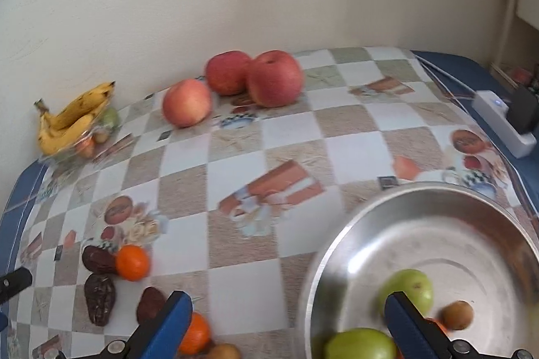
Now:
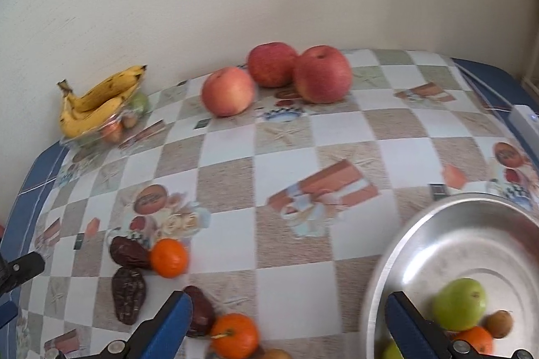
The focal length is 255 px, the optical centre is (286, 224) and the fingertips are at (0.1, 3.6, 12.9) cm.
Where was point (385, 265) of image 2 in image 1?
[321, 260]
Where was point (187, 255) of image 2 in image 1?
[149, 260]
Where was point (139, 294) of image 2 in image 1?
[108, 297]
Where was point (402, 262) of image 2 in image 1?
[344, 256]
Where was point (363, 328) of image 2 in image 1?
[300, 322]
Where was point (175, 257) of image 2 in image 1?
[137, 261]
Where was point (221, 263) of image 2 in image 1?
[178, 265]
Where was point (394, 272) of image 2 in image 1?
[335, 266]
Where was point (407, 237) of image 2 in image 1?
[345, 231]
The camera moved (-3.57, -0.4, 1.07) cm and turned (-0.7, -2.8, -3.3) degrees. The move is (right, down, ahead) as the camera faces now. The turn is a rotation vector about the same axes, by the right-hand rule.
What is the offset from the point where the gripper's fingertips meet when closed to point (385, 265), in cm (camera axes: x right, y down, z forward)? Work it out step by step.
In image 1: (321, 260)
Lens distortion: too large to triangulate
Depth ~ 16.2 cm
Right of the camera ~ 6.7 cm
Down from the camera ~ 2.8 cm
Offset = (right, down, depth) - fingertips = (6.7, 2.8, 16.2) - (0.1, 3.6, 12.9) = (6.6, -0.8, 3.3) cm
Between the fingers? no
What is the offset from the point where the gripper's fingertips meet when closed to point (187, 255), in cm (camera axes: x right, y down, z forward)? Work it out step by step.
In image 1: (149, 260)
Lens distortion: too large to triangulate
Depth ~ 21.1 cm
Right of the camera ~ -8.8 cm
Down from the camera ~ 2.8 cm
Offset = (right, down, depth) - fingertips = (-8.8, 2.8, 21.1) - (0.1, 3.6, 12.9) = (-8.9, -0.8, 8.2) cm
Between the fingers? no
